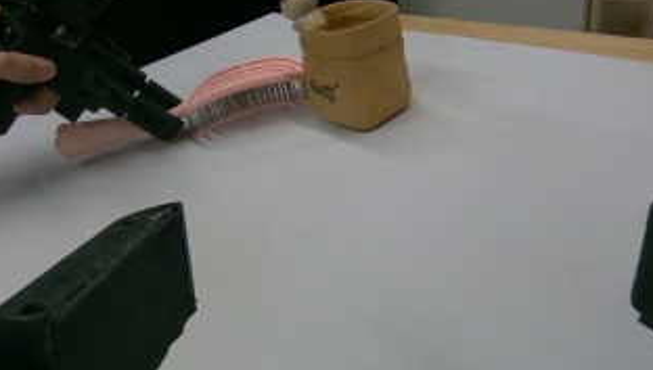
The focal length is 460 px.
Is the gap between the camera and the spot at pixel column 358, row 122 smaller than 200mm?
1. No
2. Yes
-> 1. No
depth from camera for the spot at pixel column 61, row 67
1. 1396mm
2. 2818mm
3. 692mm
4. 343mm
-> 4. 343mm
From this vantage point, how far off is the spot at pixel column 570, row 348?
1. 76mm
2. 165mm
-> 2. 165mm
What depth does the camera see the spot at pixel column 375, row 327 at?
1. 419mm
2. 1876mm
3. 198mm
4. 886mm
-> 3. 198mm
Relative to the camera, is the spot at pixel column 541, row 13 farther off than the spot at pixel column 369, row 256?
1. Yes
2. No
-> 1. Yes
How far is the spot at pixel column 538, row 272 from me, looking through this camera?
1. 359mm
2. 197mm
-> 2. 197mm
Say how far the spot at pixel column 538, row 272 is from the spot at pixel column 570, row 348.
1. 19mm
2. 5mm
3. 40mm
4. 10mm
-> 3. 40mm
